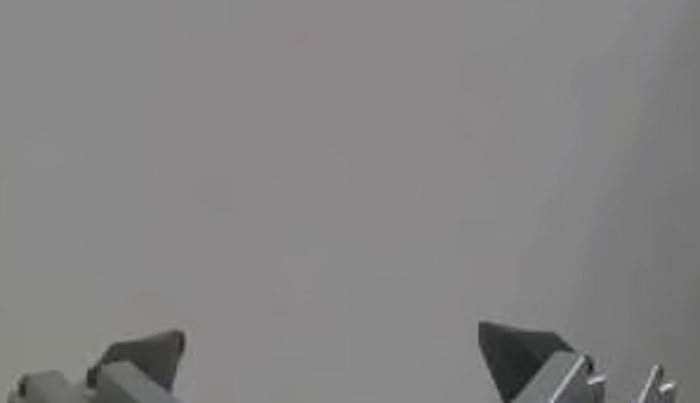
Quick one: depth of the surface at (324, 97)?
It's roughly 60.4cm from the lens.
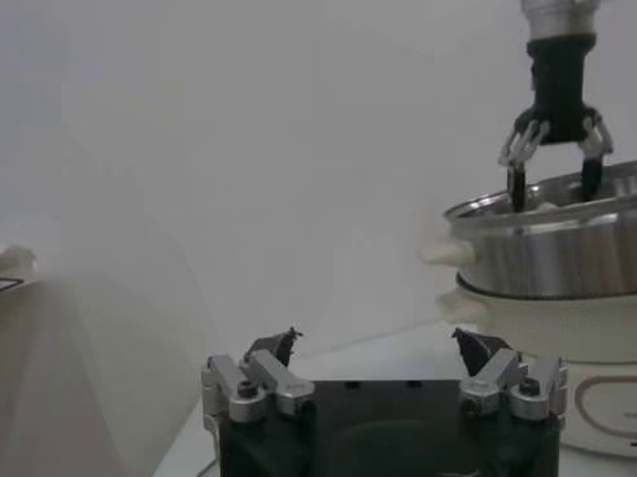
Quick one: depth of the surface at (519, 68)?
It's roughly 69.3cm from the lens.
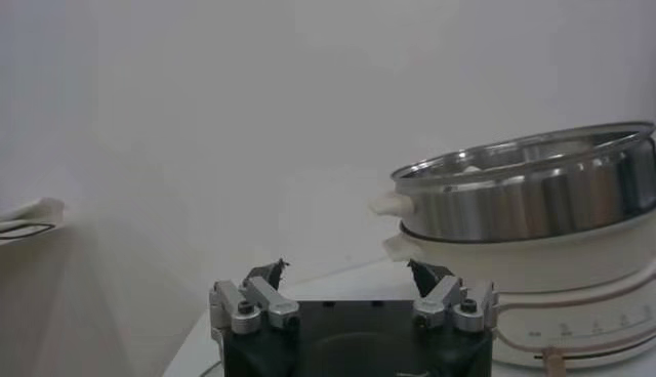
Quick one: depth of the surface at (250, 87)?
It's roughly 67.7cm from the lens.
